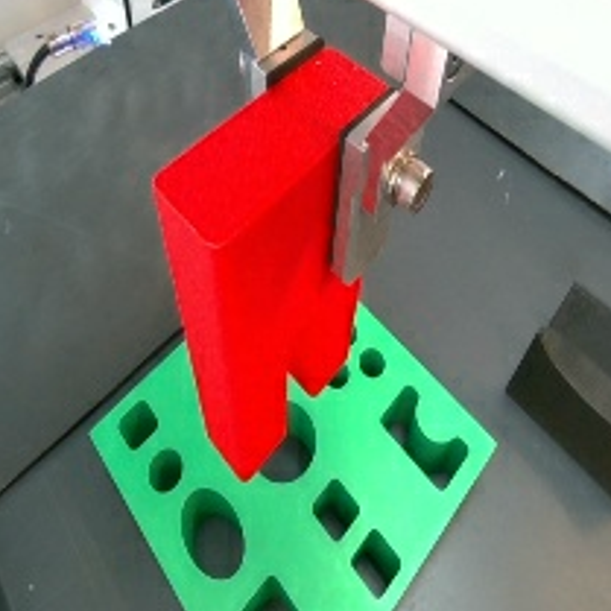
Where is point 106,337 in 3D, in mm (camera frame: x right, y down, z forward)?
(-184, 22, 417)

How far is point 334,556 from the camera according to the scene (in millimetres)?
319

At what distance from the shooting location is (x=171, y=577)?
31.0 cm

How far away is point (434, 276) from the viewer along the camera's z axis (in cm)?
49.5

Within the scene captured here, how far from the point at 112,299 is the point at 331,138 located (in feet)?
1.14

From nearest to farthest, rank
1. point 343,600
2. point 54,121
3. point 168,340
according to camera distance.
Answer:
1. point 343,600
2. point 54,121
3. point 168,340

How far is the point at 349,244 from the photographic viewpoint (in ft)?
0.46

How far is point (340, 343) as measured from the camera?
19.7 cm

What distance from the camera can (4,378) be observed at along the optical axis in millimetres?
368

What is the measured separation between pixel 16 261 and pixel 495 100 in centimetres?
57.9

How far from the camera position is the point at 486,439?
358 millimetres

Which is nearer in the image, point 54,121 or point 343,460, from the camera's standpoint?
point 343,460

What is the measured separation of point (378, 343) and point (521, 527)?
6.34 inches

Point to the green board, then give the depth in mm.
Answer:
(203, 533), 368 mm

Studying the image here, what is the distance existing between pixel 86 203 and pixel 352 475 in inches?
11.25

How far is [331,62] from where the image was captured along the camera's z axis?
0.474 feet

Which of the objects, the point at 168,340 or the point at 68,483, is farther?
the point at 168,340

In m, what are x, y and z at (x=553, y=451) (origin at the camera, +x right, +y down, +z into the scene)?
(0.218, 0.097, 0.407)
